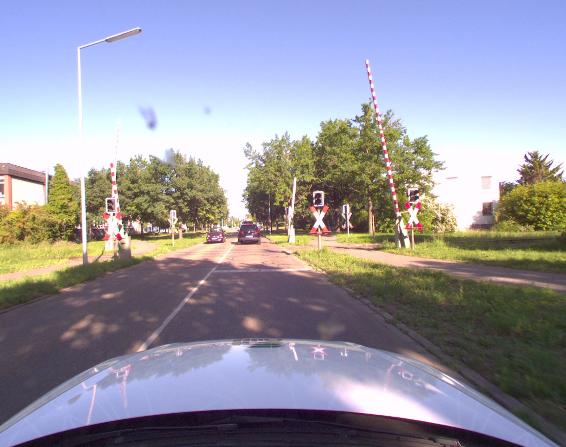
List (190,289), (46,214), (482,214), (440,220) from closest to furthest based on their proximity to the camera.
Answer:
1. (190,289)
2. (46,214)
3. (440,220)
4. (482,214)

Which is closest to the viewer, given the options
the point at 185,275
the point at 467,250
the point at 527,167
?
the point at 185,275

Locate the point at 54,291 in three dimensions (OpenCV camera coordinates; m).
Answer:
(-5.82, 1.71, 7.26)

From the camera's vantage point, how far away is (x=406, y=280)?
7233mm

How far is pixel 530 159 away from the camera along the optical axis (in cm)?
5134

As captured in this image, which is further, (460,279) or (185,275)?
(185,275)

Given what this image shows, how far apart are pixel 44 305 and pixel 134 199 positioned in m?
31.5

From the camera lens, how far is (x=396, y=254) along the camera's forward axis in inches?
542

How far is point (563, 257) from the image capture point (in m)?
10.2

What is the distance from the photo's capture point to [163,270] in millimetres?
10683

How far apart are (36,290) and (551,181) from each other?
5042 centimetres

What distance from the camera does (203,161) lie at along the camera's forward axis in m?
35.9

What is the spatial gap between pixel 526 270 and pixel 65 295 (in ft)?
38.0

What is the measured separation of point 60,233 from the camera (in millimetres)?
26816

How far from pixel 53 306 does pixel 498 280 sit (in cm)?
978

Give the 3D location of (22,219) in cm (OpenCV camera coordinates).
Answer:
(-2229, -37, 2409)

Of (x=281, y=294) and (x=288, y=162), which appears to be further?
(x=288, y=162)

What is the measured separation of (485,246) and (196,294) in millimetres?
13673

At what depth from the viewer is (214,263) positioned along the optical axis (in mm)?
12279

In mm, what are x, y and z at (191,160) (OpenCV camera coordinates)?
(-10673, -7191, 34324)

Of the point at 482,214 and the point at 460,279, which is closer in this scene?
the point at 460,279

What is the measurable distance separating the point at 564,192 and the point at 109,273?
45190mm

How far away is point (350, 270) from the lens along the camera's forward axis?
901 centimetres
